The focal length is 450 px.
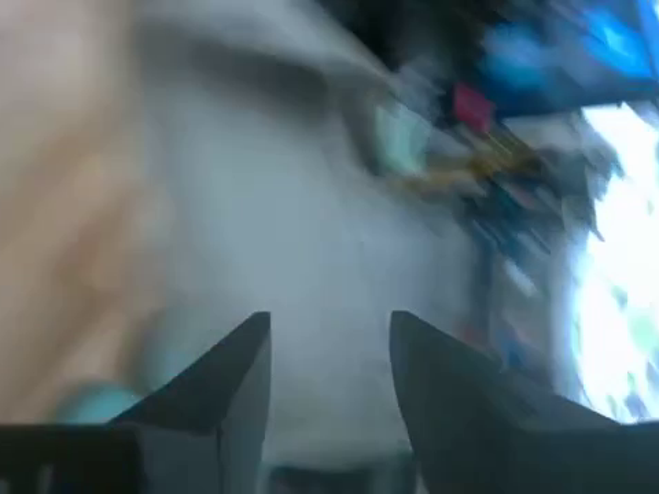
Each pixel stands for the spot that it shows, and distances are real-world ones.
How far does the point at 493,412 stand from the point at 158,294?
34.9cm

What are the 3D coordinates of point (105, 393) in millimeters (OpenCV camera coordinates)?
(-154, 100, 287)

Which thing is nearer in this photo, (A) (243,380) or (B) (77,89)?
(A) (243,380)

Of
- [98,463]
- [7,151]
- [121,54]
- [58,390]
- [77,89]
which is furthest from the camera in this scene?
[121,54]

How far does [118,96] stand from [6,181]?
0.543ft

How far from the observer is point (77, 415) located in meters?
0.267

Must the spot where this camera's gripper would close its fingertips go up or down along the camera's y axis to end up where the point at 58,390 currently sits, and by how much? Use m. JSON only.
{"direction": "down", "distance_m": 0.077}

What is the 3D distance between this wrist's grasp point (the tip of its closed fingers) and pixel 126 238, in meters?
0.464

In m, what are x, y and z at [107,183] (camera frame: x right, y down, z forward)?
(-0.250, -0.072, 0.476)

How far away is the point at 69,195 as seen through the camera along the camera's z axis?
43.3cm

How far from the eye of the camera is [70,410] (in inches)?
10.63

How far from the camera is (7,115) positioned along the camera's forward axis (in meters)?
0.375

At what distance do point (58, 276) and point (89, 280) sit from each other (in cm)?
3.8

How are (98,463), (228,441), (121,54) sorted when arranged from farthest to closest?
1. (121,54)
2. (228,441)
3. (98,463)

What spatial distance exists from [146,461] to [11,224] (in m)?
0.449

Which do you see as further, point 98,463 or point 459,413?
point 459,413

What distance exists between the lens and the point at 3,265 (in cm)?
37.6

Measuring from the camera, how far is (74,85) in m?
0.435

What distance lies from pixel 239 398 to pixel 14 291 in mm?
427

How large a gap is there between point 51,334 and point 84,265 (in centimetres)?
7.7

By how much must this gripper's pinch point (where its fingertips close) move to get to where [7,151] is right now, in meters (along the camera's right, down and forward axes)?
(-0.295, -0.106, 0.267)

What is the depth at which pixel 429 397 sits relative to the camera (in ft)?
0.274

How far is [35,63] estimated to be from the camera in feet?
1.300

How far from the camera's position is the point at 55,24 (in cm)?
41.3

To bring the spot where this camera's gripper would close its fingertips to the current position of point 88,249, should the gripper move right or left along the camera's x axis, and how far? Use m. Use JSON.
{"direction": "left", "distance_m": 0.264}

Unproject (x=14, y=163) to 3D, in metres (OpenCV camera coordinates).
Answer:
(-0.292, -0.077, 0.383)
